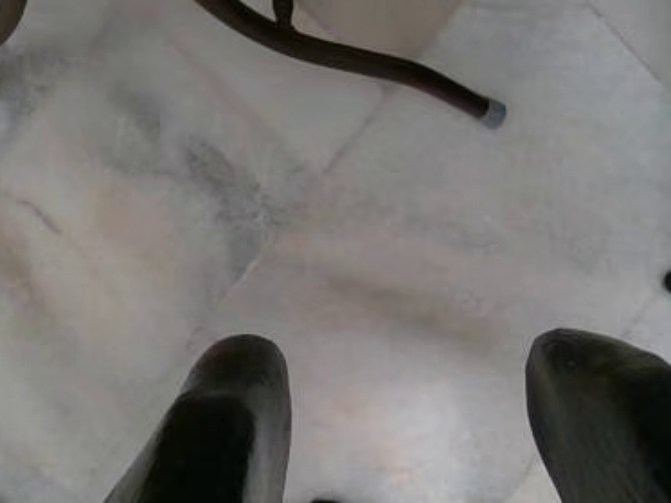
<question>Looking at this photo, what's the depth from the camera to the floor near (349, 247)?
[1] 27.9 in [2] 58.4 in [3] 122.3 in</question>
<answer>[1]</answer>
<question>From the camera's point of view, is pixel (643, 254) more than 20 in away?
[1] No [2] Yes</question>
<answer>[2]</answer>
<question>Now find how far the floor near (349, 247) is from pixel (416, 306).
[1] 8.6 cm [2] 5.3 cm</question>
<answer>[1]</answer>
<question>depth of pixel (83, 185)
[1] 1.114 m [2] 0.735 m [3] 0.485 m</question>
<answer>[2]</answer>
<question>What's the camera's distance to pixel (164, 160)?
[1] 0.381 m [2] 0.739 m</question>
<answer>[2]</answer>
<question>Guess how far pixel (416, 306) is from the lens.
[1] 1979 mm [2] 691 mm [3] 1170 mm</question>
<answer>[2]</answer>
